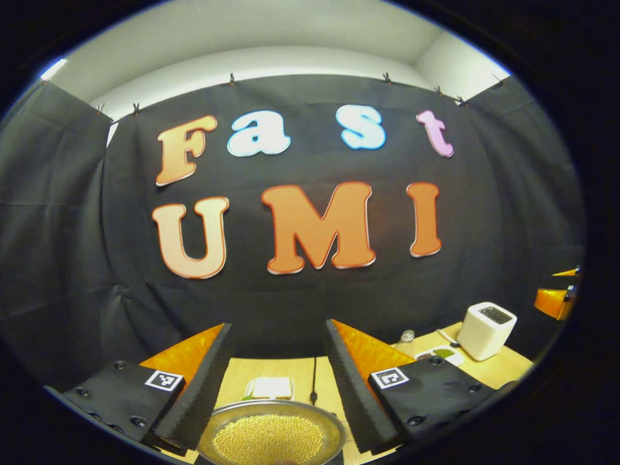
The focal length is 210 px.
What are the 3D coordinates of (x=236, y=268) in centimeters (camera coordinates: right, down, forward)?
(-20.8, 11.8, 55.0)

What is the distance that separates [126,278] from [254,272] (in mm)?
511

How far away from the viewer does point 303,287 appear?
565 mm

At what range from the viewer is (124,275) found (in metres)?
0.502

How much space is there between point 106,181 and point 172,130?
36.3cm

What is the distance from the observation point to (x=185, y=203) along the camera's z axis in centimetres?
53.5

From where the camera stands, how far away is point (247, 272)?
55.2 centimetres

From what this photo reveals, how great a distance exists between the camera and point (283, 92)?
526 mm

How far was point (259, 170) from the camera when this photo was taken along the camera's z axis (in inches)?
20.93

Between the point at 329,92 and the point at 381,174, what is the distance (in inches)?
14.02

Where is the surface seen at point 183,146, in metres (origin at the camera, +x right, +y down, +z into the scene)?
(-0.395, -0.322, 0.513)

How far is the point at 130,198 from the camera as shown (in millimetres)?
513

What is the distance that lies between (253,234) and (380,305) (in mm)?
460

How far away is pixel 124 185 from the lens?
1.643 ft

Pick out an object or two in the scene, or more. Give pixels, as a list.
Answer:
- light wooden table (497,371)
- pot (270,434)
